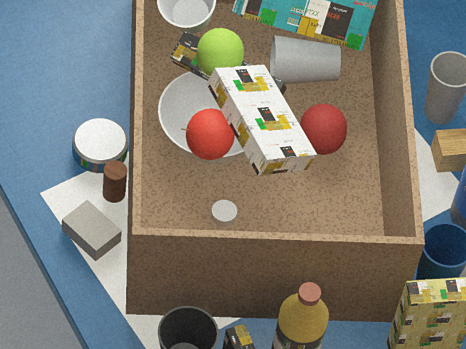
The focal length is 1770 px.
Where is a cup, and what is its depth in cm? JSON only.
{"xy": [443, 252], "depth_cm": 261.8}
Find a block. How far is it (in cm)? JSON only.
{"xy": [91, 230], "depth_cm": 260.2}
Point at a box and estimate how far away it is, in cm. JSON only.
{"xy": [261, 119], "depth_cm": 257.2}
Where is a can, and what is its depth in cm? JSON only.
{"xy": [99, 144], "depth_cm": 268.4}
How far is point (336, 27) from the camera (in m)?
2.704
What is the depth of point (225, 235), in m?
2.394
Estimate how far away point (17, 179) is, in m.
2.677
